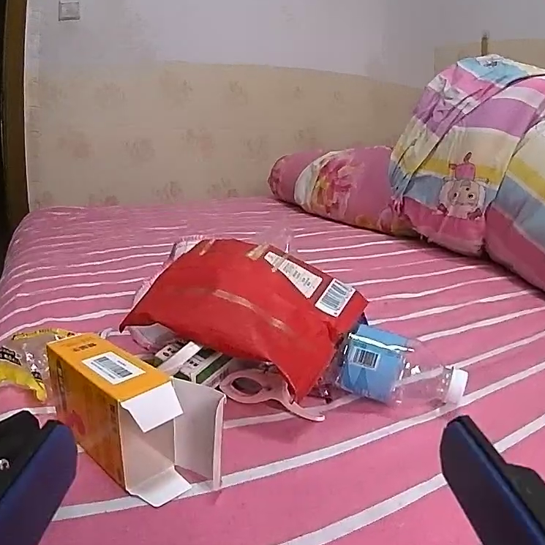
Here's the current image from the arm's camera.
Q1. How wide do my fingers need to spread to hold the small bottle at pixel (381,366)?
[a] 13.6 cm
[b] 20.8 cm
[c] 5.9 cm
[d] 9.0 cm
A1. [c]

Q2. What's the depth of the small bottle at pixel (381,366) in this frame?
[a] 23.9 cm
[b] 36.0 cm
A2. [b]

